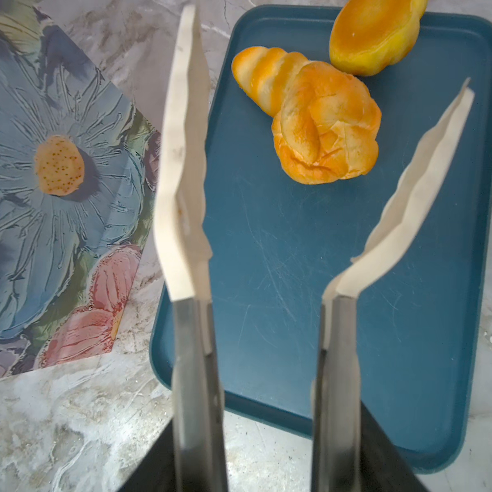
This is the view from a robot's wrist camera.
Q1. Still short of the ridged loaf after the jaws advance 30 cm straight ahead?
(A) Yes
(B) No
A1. B

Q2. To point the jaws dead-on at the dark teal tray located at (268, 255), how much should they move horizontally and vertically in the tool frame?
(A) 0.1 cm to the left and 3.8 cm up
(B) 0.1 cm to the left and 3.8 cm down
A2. B

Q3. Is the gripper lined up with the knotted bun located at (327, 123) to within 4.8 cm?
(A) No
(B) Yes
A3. A

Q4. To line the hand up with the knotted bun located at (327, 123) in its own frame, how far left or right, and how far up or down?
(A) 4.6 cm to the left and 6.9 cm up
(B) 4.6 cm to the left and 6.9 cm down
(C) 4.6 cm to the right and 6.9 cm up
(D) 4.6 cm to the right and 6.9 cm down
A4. C

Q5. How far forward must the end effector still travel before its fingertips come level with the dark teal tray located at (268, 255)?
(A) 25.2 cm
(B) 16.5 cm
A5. B

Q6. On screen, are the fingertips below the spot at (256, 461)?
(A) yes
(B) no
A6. B

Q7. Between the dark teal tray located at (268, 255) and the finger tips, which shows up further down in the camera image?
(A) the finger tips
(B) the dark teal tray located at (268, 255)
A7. A

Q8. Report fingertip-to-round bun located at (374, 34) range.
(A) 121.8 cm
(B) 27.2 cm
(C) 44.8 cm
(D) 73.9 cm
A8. B

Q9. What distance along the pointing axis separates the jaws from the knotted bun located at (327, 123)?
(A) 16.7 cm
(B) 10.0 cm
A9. A

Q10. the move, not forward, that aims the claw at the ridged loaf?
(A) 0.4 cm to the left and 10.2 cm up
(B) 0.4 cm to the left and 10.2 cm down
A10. A

